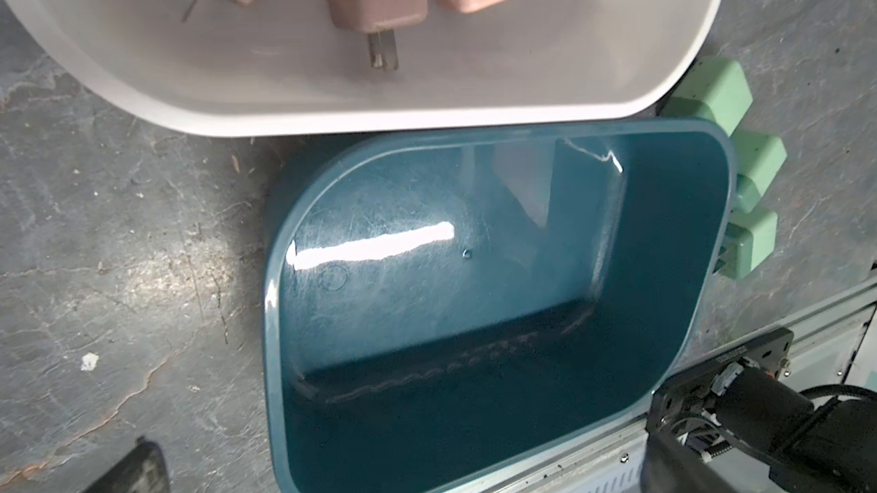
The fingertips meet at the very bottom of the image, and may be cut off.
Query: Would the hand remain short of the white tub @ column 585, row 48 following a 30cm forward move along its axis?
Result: No
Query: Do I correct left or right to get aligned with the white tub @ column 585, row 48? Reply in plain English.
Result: In this image, the white tub @ column 585, row 48 sits on the gripper's right.
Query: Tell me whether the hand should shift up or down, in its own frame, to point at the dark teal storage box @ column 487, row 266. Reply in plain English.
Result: For pointing at the dark teal storage box @ column 487, row 266, the required vertical shift in the end effector's frame is down.
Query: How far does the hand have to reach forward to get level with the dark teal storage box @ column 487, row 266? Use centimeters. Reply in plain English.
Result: Along where the gripper points, the separation between its tips and the dark teal storage box @ column 487, row 266 is 17.1cm.
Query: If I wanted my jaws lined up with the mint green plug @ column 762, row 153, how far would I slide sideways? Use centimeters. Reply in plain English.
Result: The horizontal offset in the image from the tool tip to the mint green plug @ column 762, row 153 is 22.9cm to the right.
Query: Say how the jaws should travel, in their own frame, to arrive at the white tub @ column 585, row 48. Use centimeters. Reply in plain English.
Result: Using the gripper's own axes, the move from the fingertips to the white tub @ column 585, row 48 is 9.5cm to the right, 5.4cm up and 18.4cm forward.
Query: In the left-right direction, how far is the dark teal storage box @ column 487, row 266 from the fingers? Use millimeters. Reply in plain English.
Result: Measured sideways from the fingers, the position of the dark teal storage box @ column 487, row 266 is 54mm to the right.
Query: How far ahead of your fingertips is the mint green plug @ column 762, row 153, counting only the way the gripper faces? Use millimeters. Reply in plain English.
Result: The approach-axis offset between the TCP and the mint green plug @ column 762, row 153 is 216mm.
